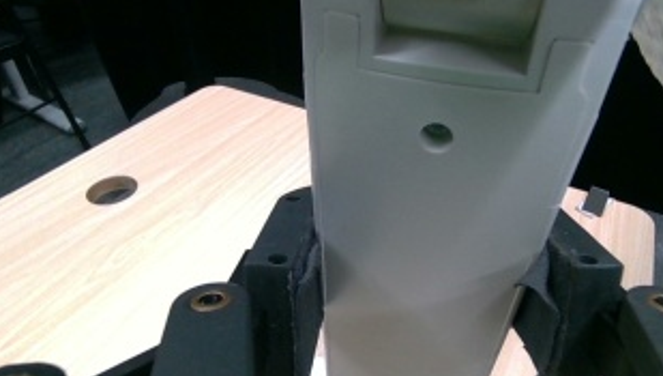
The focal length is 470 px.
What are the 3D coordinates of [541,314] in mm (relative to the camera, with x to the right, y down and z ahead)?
(37, 23, 79)

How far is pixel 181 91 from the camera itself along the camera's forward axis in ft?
4.42

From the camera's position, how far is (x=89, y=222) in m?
0.47

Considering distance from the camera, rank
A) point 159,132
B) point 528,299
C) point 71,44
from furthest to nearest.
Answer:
point 71,44
point 159,132
point 528,299

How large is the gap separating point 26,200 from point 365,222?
1.704 ft

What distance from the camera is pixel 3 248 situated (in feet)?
1.45

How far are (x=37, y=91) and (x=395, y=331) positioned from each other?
6.929 ft

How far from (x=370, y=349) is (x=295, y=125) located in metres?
0.52

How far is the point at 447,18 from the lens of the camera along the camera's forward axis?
60mm

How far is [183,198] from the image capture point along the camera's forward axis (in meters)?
0.49

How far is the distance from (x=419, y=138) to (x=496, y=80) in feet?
0.04

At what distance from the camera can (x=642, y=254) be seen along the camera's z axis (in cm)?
41.1

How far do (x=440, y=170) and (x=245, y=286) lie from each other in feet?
0.12

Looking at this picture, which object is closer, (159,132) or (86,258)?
(86,258)

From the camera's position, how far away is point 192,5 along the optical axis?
127.0 centimetres

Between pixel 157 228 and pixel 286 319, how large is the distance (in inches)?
16.16

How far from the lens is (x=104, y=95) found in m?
2.00

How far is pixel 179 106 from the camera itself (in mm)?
649

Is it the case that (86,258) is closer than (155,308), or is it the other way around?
(155,308)

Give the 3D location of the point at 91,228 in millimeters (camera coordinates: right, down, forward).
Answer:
(-226, 39, 459)

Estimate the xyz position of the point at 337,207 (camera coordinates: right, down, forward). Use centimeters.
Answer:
(0.1, 0.3, 8.0)

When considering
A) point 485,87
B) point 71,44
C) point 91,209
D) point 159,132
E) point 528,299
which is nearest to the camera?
point 485,87

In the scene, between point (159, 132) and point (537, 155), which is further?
point (159, 132)
